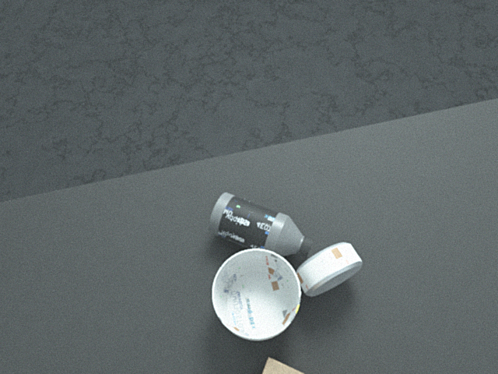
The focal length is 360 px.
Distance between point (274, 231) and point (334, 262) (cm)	9.0
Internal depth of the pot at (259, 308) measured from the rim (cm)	6.2
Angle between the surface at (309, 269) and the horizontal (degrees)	45
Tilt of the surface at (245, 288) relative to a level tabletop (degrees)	0
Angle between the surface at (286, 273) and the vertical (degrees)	7
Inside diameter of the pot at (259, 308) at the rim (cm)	10.5
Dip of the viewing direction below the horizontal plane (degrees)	60
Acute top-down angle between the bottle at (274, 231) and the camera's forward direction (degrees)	62
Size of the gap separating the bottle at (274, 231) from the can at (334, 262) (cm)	1.2
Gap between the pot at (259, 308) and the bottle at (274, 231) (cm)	0.8
